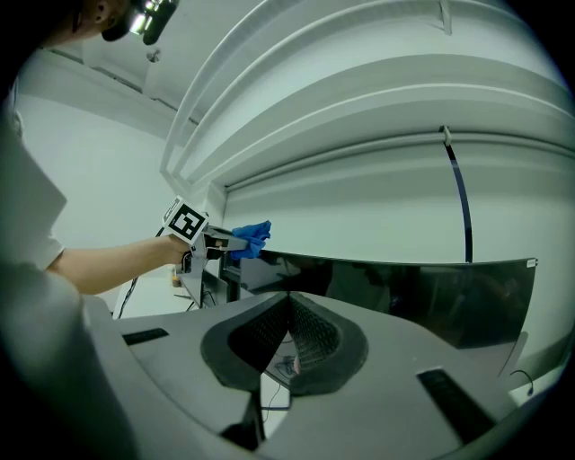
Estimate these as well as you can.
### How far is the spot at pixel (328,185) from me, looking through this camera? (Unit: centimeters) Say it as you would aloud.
seventy-four centimetres

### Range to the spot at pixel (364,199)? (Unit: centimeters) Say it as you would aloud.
sixty-one centimetres

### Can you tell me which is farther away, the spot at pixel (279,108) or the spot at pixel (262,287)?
the spot at pixel (279,108)

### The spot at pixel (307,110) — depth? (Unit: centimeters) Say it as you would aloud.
sixty-six centimetres

